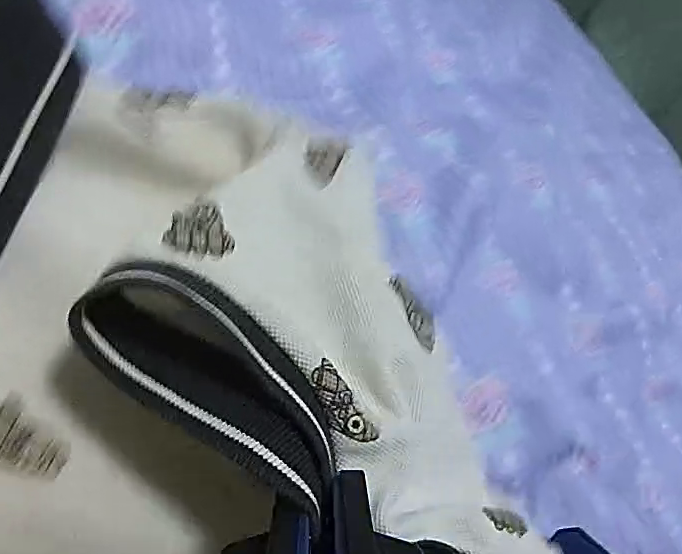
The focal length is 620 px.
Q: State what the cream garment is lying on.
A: It is lying on a purple cloth with a pink floral pattern.
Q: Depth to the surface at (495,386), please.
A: That's 23.0 cm.
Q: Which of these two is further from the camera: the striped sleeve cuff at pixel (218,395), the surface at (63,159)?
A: The surface at (63,159), it's more distant.
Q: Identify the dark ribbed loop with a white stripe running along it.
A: It looks like the cuff of a garment's sleeve.
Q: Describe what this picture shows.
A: A cream garment with brownish patterned patches and dark, white-striped ribbed trim lies on a purple floral cloth, with part of a dark gripper at the bottom edge.
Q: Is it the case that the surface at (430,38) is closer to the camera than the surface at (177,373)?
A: no
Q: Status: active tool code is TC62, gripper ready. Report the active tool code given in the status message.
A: The active tool code is TC62.
